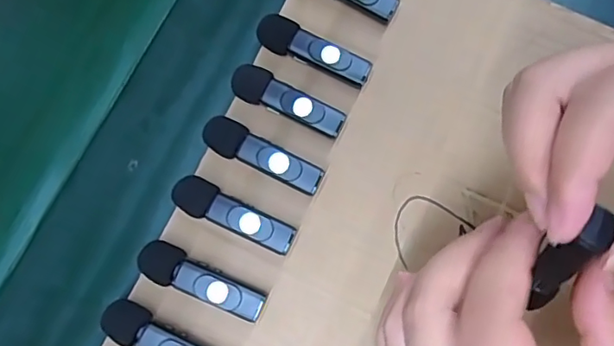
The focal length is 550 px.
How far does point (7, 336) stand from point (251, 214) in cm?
14.1

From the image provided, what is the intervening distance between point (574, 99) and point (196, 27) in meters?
0.22

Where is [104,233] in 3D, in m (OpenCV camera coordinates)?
(-0.106, 0.031, 0.300)

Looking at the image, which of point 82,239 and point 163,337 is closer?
point 163,337

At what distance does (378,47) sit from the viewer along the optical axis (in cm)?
30.3

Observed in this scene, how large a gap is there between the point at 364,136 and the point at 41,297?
187 millimetres

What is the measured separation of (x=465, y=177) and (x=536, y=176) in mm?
111

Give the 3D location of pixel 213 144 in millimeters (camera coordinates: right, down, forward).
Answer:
(-48, -15, 289)

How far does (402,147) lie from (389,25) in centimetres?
7.0

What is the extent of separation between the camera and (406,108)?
294 mm

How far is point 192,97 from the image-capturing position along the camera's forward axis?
0.31 meters

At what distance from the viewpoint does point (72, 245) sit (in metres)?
0.30

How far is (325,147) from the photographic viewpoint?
29.5cm

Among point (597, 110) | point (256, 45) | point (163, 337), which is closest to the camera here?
point (597, 110)

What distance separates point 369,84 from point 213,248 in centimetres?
12.0

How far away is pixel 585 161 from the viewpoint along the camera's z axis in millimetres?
158

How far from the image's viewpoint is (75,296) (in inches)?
11.59

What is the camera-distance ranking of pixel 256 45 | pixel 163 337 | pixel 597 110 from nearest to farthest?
pixel 597 110, pixel 163 337, pixel 256 45

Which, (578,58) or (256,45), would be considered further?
(256,45)

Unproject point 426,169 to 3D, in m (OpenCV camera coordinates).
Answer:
(0.063, -0.002, 0.287)

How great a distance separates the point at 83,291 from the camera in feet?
0.96

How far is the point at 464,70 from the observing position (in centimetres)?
29.6
